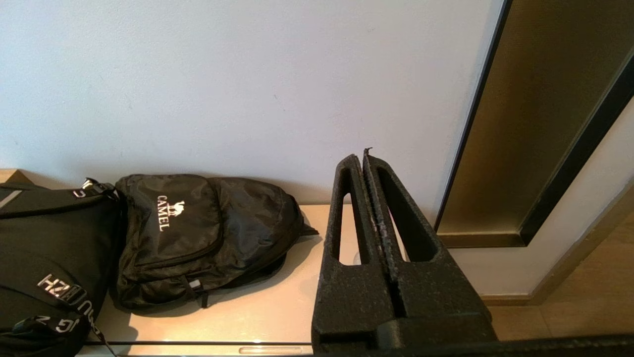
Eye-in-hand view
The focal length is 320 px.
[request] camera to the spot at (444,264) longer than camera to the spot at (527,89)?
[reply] no
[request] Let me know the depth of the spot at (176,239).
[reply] 67.8 centimeters
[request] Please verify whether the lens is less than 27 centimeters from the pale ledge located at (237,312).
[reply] no
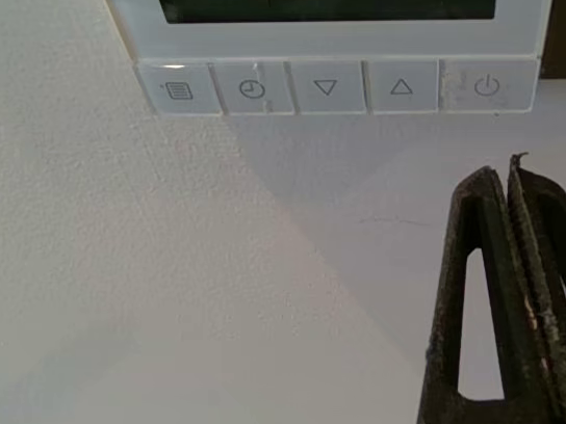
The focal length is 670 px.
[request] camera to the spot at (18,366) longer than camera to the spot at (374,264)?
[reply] yes
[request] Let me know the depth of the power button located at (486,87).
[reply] 14.1 centimeters
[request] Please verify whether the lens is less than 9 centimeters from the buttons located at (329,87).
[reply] no
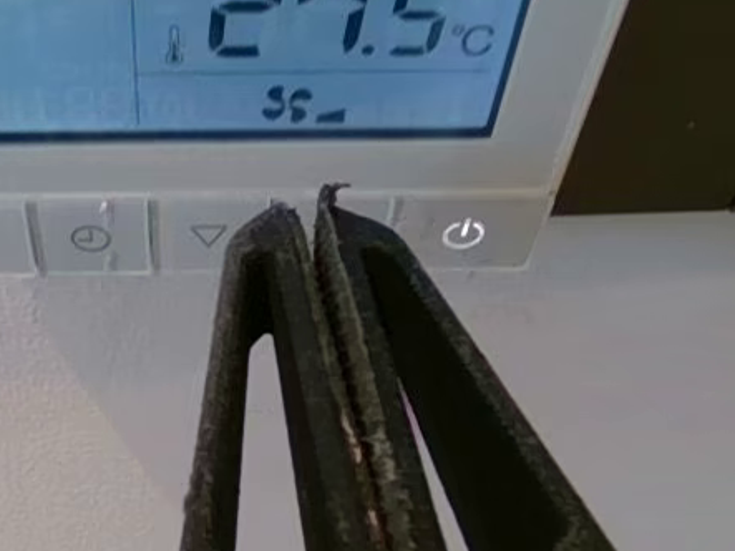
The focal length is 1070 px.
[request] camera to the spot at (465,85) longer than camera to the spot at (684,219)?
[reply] no
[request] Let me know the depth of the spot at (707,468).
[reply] 25.7 centimeters
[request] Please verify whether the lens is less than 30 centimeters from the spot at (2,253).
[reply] yes
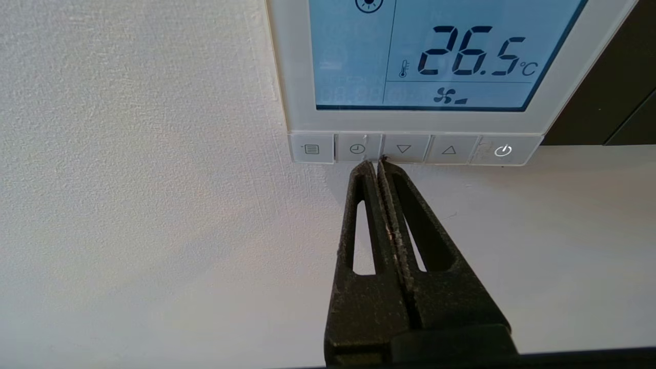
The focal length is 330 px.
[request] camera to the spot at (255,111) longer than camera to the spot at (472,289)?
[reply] yes
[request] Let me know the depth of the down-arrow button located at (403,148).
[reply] 11.4 centimeters
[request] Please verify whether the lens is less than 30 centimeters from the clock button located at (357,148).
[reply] yes
